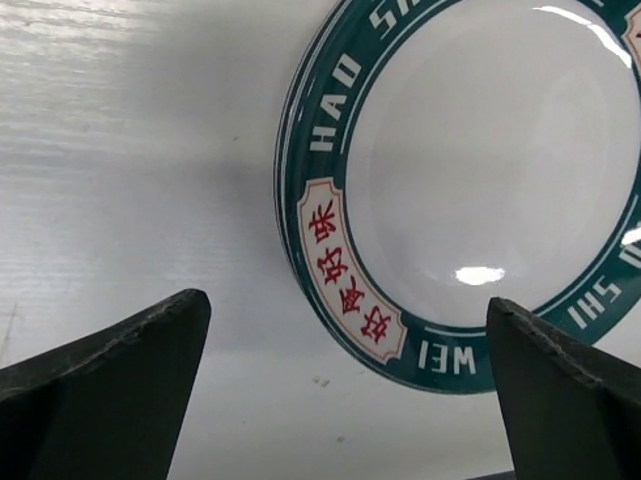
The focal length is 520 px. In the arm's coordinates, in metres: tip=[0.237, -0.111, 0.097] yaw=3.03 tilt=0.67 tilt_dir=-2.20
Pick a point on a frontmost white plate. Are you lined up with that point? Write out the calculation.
Frontmost white plate: at (493, 126)
Where the gripper would land if it went straight down: (304, 258)
Error right in the image: about 0.100 m
Error up in the image: about 0.043 m
Image right, in the arm's axes = (cos(yaw), sin(yaw)) = (cos(3.03), sin(3.03)) = (-0.994, 0.111)
Image up, in the arm's axes = (-sin(yaw), cos(yaw)) = (-0.111, -0.994)
Move = error right * image right + error up * image up = 0.100 * (-0.994, 0.111) + 0.043 * (-0.111, -0.994) = (-0.104, -0.032) m
Target = tip + move = (0.237, -0.111) + (-0.104, -0.032) = (0.133, -0.143) m
Distance to move = sqrt((-0.104)^2 + (-0.032)^2) = 0.109 m
Lined up (within 0.02 m)? 0.109 >= 0.02, so no
